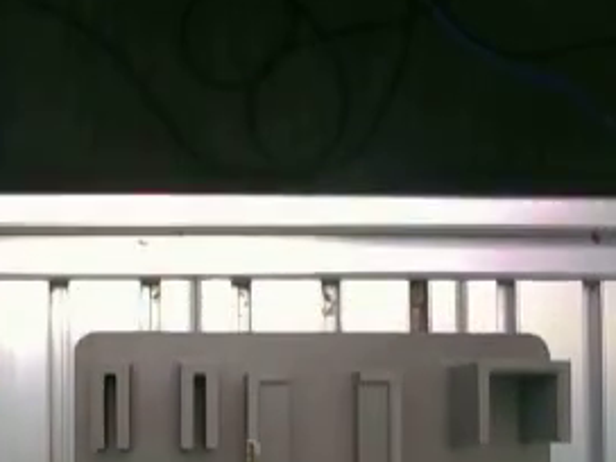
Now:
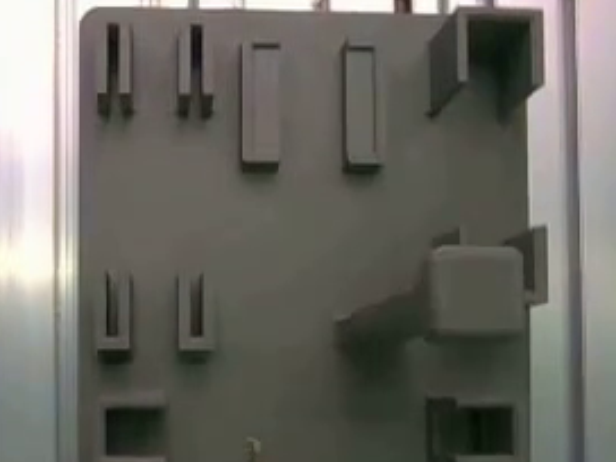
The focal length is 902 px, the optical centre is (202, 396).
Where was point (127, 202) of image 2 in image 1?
out of view
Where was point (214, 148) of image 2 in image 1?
out of view
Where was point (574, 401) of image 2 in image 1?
out of view
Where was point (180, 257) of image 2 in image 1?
out of view
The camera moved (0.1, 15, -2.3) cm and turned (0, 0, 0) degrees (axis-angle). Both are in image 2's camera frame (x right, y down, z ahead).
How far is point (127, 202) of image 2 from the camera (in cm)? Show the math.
In image 1: out of view, so can't triangulate
Estimated depth ≈ 40.6 cm
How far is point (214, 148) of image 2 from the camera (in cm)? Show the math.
In image 1: out of view, so can't triangulate
Estimated depth ≈ 40.8 cm
